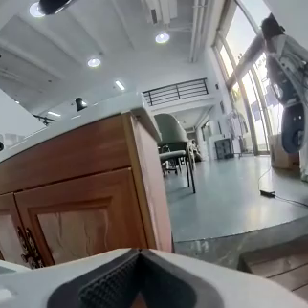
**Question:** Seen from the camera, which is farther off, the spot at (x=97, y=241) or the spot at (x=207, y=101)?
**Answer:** spot at (x=207, y=101)

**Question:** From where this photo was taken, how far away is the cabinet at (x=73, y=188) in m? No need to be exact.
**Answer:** 0.2

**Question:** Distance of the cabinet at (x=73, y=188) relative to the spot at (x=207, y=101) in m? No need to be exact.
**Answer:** 6.7

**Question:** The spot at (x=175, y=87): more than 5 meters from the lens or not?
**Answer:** Yes.

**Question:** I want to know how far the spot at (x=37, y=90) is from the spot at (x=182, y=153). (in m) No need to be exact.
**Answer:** 6.9

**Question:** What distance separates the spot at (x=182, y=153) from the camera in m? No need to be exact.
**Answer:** 1.6

